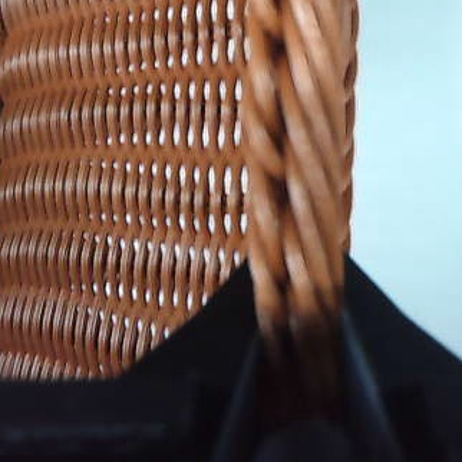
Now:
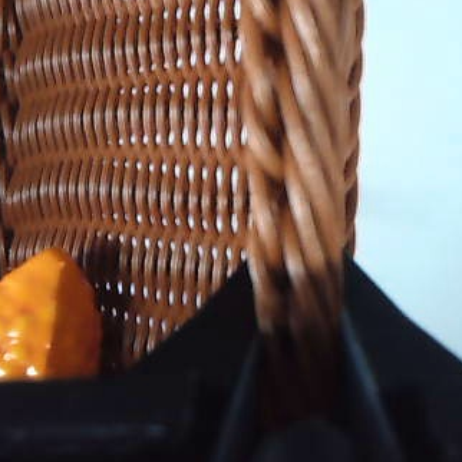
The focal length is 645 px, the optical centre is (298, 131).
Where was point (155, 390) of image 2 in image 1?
on the gripper
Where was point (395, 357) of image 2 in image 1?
on the gripper
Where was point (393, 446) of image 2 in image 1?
on the gripper
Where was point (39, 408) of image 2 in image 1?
on the gripper
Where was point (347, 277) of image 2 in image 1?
on the gripper
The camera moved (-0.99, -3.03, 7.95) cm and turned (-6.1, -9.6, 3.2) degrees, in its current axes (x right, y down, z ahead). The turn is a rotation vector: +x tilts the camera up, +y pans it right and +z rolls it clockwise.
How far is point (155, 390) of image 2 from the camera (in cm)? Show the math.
Match in image 1: it moves with the camera, so can't triangulate
Depth by eye ≈ 5.7 cm
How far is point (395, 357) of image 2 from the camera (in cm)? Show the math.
Match in image 1: it moves with the camera, so can't triangulate
Depth by eye ≈ 8.5 cm
